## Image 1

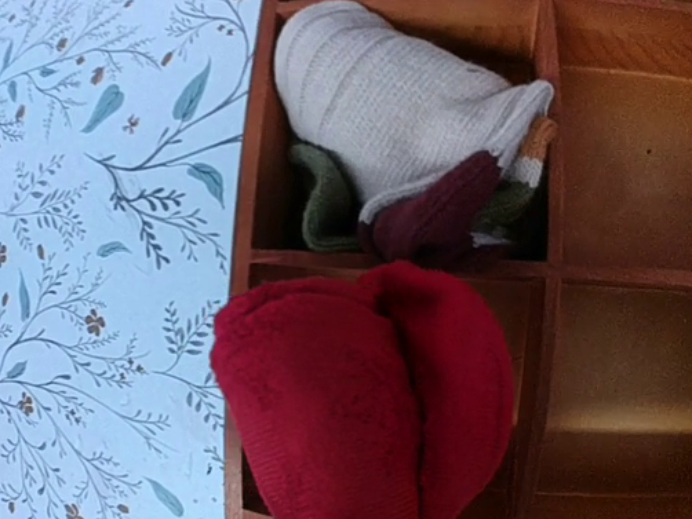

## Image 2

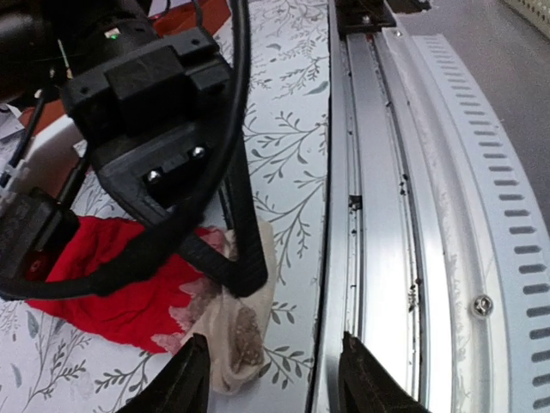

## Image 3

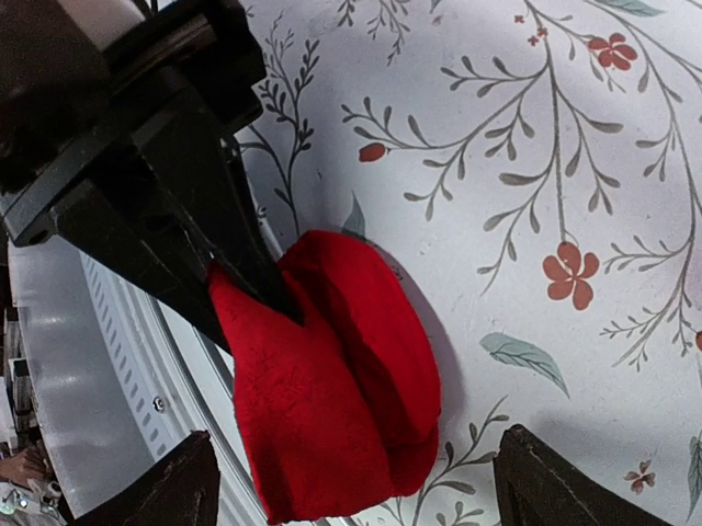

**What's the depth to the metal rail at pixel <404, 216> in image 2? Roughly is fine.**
146 mm

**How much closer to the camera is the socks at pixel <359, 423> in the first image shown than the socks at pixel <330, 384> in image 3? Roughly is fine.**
34 mm

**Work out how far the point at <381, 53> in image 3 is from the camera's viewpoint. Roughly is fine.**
128 mm

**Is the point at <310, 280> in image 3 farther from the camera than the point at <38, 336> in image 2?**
no

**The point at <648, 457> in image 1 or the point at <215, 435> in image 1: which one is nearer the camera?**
the point at <648, 457> in image 1

